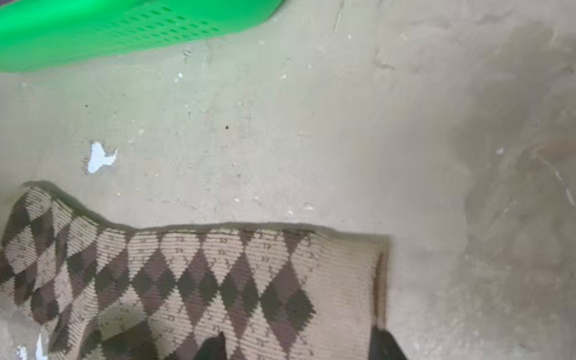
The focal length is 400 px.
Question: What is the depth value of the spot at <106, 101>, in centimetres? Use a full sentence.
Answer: The distance from the camera to the spot at <106, 101> is 28.1 centimetres.

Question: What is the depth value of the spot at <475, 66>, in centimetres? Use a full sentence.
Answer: The distance from the camera to the spot at <475, 66> is 15.6 centimetres.

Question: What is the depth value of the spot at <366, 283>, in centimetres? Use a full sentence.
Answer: The distance from the camera to the spot at <366, 283> is 17.0 centimetres.

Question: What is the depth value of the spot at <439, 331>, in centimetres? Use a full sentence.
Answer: The distance from the camera to the spot at <439, 331> is 15.4 centimetres.

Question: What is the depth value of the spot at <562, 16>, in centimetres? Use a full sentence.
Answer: The distance from the camera to the spot at <562, 16> is 14.2 centimetres.

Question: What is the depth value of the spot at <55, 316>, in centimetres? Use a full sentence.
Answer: The distance from the camera to the spot at <55, 316> is 27.6 centimetres.

